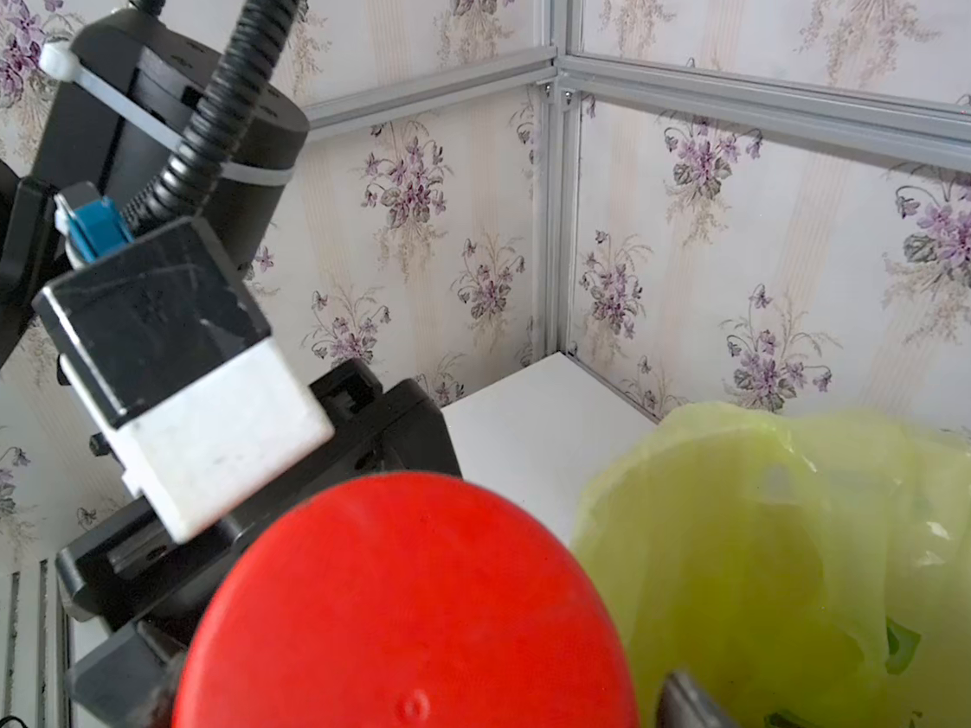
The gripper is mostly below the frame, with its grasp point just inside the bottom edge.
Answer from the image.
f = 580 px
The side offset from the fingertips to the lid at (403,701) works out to 0.3cm to the left.
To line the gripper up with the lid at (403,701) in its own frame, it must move 1.9cm up.
